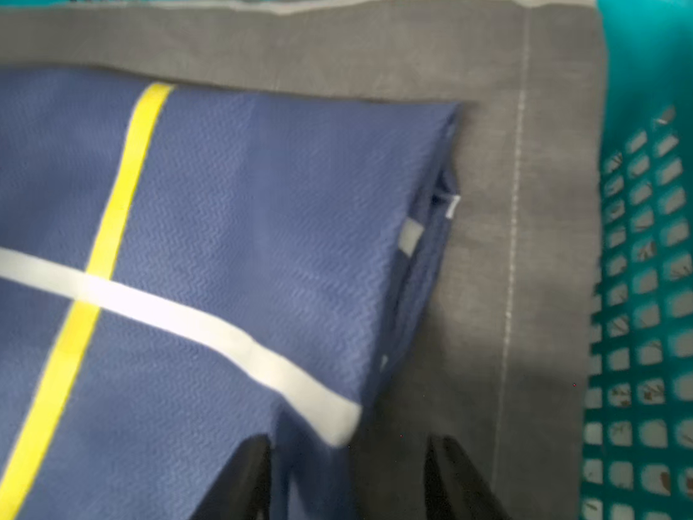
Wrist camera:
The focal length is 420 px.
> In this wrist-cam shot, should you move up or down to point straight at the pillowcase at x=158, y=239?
Up.
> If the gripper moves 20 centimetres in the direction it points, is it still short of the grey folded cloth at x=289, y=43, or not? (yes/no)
No.
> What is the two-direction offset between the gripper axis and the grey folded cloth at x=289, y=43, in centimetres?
Left: 2.5 centimetres, up: 7.4 centimetres.
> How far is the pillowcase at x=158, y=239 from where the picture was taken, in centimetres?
11.7 centimetres.
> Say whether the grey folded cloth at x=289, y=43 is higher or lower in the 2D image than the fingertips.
Higher.
